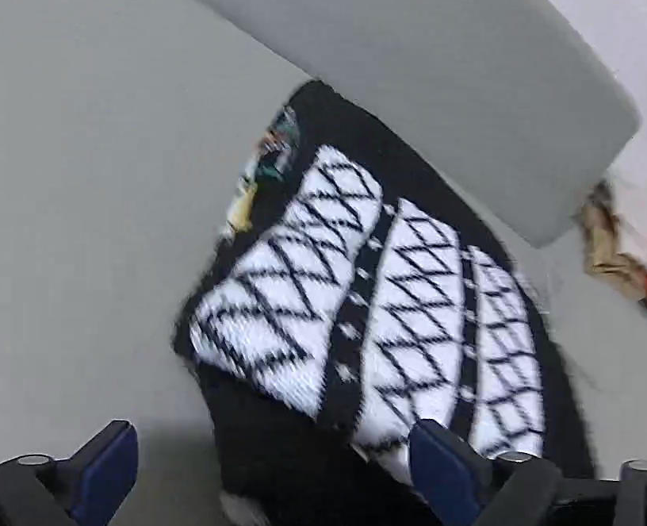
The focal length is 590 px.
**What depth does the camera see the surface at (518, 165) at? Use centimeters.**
69.0 centimeters

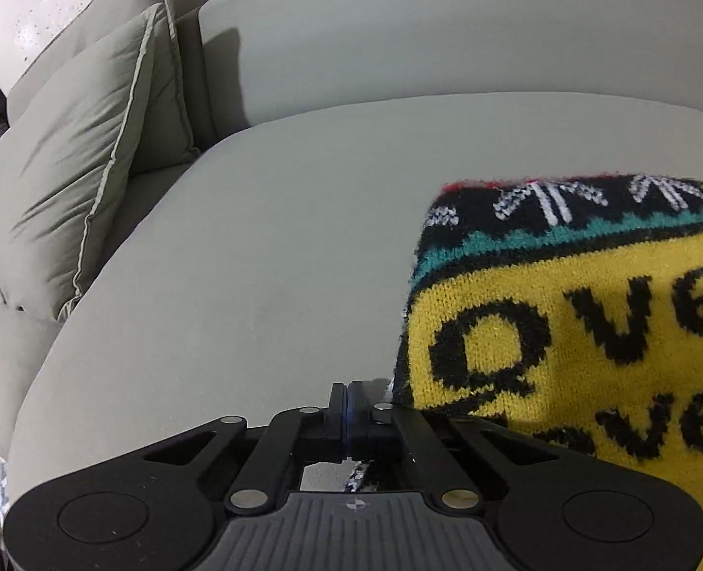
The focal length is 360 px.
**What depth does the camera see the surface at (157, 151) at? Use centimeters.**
52.0 centimeters

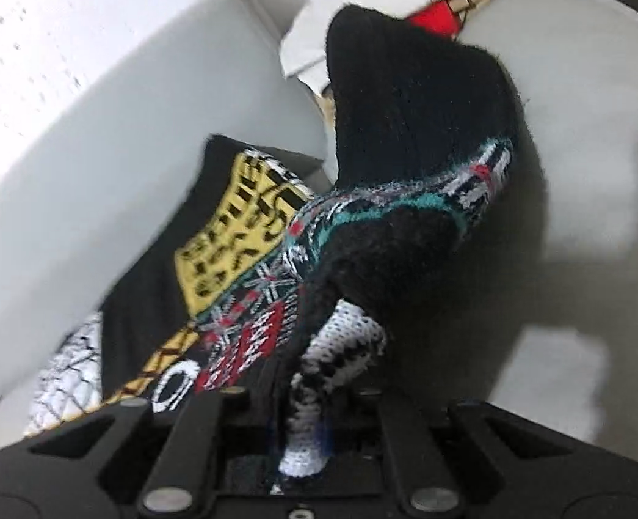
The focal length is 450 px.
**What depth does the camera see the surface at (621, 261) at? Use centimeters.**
16.8 centimeters

